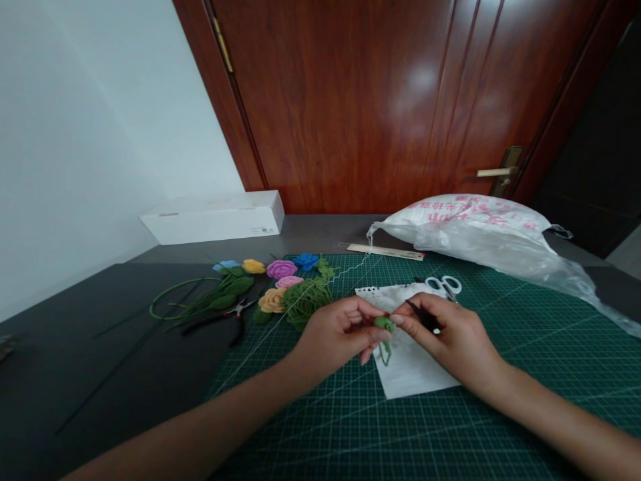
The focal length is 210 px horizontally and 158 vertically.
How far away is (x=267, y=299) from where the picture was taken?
15.38 inches

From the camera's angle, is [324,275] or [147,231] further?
[147,231]

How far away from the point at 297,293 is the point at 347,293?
0.12 meters

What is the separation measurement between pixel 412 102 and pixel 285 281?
73.9 centimetres

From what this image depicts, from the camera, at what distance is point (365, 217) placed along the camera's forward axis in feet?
2.67

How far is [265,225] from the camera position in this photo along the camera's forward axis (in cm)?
69.3

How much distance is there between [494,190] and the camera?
67.8cm

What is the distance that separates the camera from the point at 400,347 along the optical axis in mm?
292

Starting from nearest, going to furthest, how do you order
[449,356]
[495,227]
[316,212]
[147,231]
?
[449,356]
[495,227]
[147,231]
[316,212]

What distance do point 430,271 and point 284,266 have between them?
32.3 cm

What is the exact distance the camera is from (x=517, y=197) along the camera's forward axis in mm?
653

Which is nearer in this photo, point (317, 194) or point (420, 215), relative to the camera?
point (420, 215)

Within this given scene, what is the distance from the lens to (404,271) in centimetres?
46.2

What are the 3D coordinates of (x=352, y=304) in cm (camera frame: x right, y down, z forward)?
(3.7, 9.7, 24.2)

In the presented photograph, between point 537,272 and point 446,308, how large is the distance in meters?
0.16

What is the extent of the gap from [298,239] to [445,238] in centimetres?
44.8

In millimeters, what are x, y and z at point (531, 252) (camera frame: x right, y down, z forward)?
(290, 22, 250)

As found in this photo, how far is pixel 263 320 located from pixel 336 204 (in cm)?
62.2

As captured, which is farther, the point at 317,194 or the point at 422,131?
the point at 317,194

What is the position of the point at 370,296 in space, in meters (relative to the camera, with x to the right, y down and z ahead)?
(0.094, 0.141, 0.394)

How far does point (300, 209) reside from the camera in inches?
35.39

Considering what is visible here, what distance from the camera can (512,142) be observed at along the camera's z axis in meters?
0.58

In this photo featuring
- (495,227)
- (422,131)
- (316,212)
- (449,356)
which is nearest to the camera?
(449,356)
